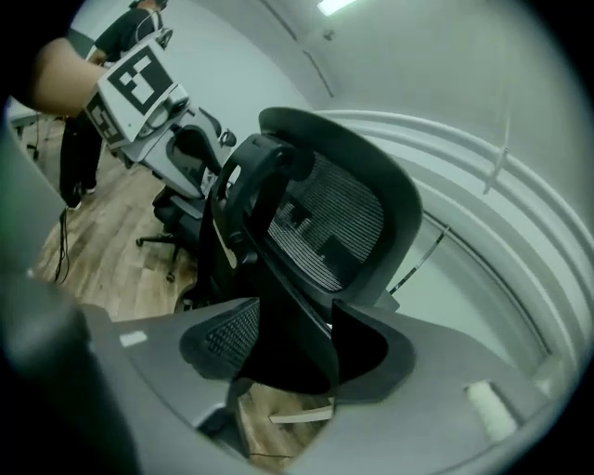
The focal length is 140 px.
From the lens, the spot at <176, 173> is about 14.1 cm away.
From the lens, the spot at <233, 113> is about 154.0 cm away.
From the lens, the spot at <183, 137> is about 14.5 cm away.
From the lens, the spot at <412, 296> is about 89.8 cm away.
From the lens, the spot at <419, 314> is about 81.2 cm away.
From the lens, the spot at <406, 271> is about 99.4 cm away.
